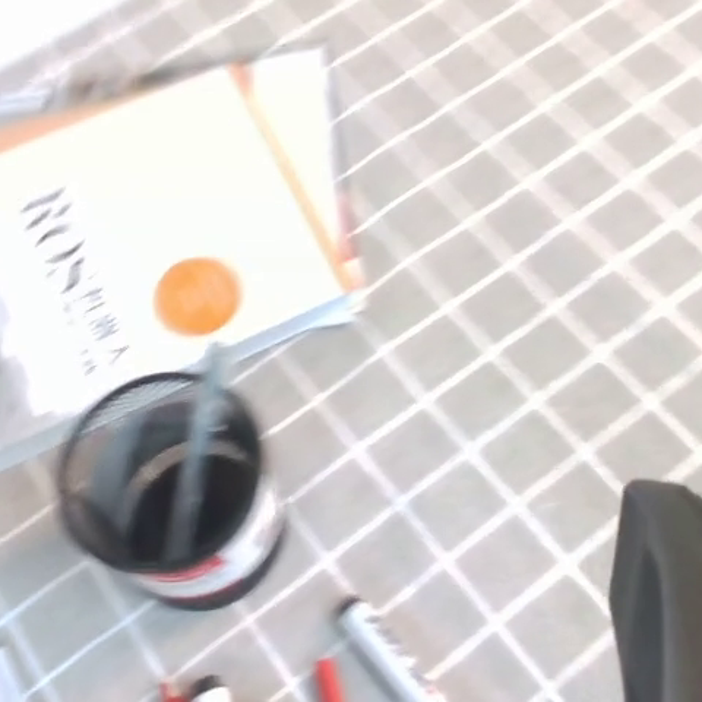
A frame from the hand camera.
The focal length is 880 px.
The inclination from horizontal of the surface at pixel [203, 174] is 1°.
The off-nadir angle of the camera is 27°.
